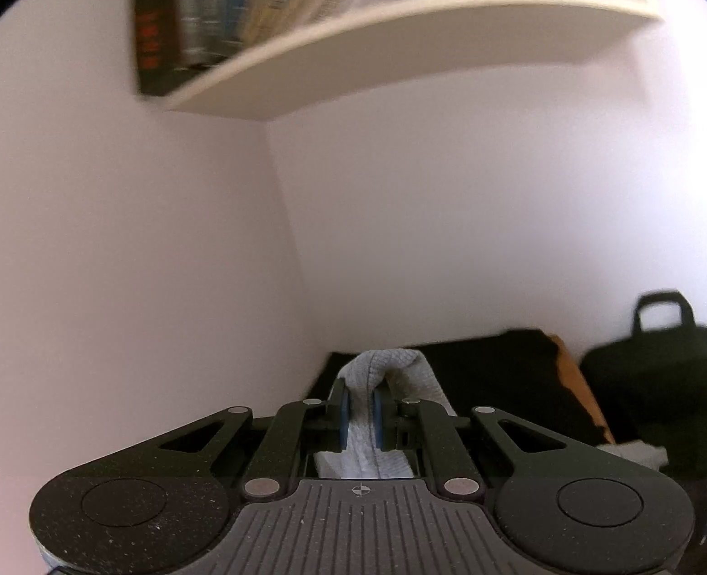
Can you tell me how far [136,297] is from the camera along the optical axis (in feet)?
0.74

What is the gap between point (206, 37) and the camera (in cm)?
23.5

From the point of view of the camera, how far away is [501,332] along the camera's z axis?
0.55 m

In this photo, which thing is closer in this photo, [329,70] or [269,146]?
[329,70]

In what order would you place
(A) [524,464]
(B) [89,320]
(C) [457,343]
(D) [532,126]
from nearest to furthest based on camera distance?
(A) [524,464]
(B) [89,320]
(D) [532,126]
(C) [457,343]

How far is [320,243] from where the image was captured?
0.54m

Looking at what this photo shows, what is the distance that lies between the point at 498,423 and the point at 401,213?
45.1cm

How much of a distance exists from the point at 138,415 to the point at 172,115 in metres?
0.28

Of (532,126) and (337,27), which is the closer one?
(337,27)

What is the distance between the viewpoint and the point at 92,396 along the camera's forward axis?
0.552 ft

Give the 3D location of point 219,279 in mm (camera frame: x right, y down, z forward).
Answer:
(-139, -9, 334)

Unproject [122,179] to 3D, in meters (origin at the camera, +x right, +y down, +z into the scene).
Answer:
(-0.191, -0.091, 0.222)

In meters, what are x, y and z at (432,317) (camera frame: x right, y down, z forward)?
(0.132, 0.049, 0.554)

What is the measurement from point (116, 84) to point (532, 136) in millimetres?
541

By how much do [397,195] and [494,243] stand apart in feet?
0.56

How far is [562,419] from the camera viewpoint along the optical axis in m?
0.35

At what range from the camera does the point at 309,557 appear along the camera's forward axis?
0.127 ft

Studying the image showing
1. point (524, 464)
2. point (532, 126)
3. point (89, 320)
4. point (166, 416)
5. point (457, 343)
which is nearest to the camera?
point (524, 464)

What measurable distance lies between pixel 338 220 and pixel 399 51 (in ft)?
0.90

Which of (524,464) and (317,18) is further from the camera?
(317,18)

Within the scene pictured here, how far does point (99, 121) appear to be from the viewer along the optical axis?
195mm

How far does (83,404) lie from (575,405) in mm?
528

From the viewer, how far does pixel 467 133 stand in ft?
1.47
